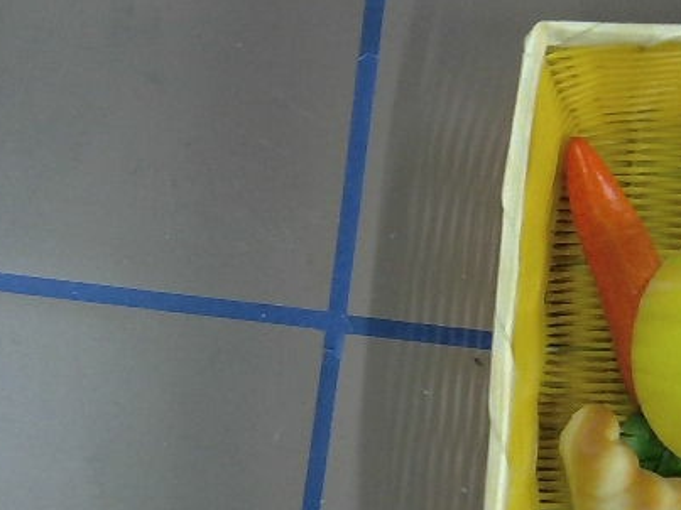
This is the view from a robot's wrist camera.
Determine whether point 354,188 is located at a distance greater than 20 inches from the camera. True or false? false
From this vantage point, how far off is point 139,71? 15.8 inches
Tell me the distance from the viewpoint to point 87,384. 16.2 inches
